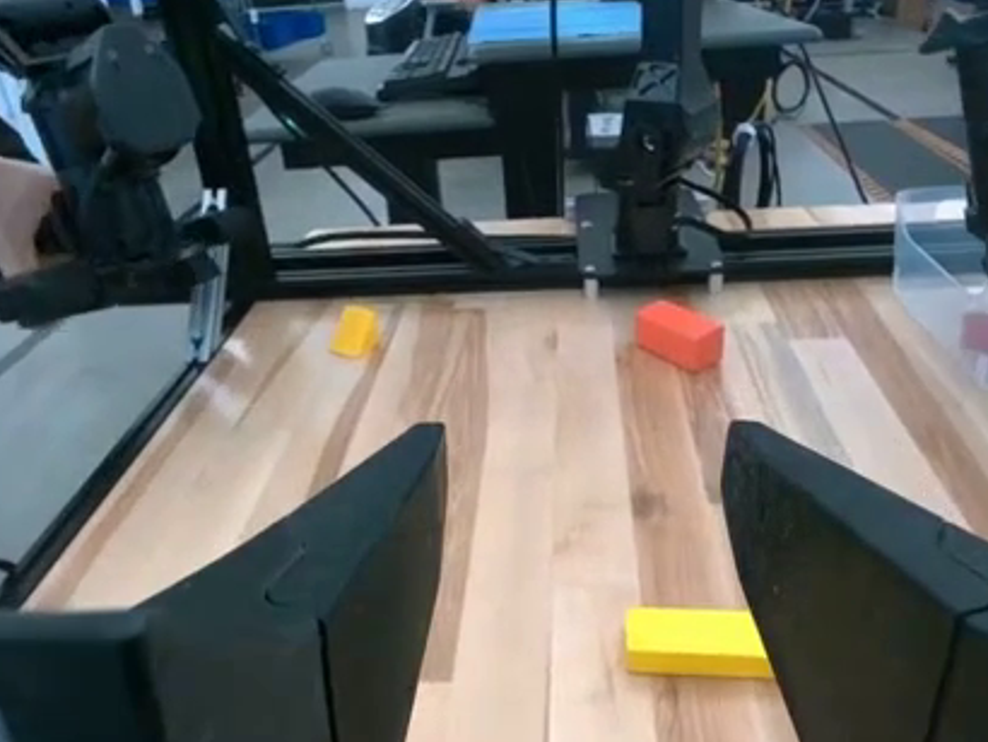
Query: Is the yellow bar @ (683, 642) found on the right side of the jaws from the camera's view?
Result: Yes
Query: Determine if the end effector, advanced 10 centimeters along its pointing direction, would still be short of the yellow bar @ (683, 642).
Result: Yes
Query: What vertical jog, in the gripper's own frame, puts the fingertips in line with the yellow bar @ (683, 642)?
Result: Jog 19.2 centimeters down.
